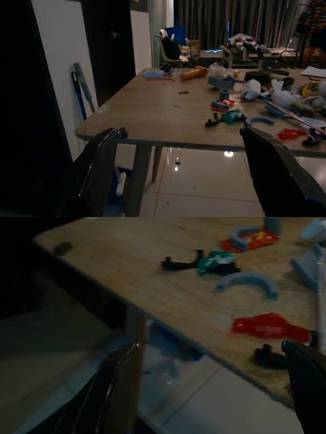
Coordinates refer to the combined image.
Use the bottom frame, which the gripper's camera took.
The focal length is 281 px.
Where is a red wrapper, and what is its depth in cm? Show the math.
Location: (271, 326)
Edges: (233, 322), (309, 330)
Apparent span = sqrt((309 - 233)^2 + (330 - 322)^2) = 76 px
Real span: about 6.6 cm
Distance from the camera = focal length * real span / apparent span = 281 * 6.6 / 76 = 24.4 cm
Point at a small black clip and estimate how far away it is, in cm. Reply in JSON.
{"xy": [271, 357], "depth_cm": 21.3}
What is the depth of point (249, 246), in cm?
38.2
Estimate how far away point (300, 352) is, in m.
0.097
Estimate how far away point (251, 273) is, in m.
0.320
